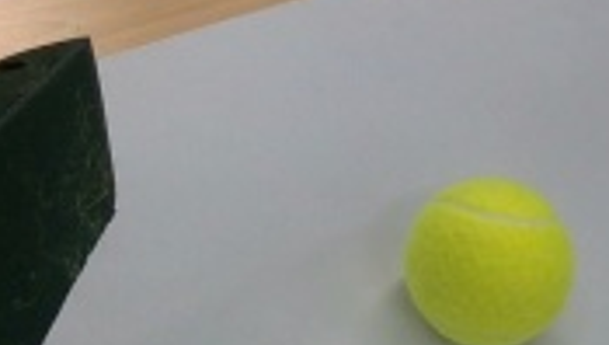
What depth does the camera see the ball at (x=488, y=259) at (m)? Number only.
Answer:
0.266
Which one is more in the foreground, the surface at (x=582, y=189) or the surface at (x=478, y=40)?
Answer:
surface at (x=582, y=189)
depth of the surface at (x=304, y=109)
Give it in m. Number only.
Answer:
0.394
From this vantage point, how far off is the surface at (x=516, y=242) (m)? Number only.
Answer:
0.267
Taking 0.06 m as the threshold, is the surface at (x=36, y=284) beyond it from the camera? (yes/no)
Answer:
yes
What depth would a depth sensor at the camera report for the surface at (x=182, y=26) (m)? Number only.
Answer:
0.465
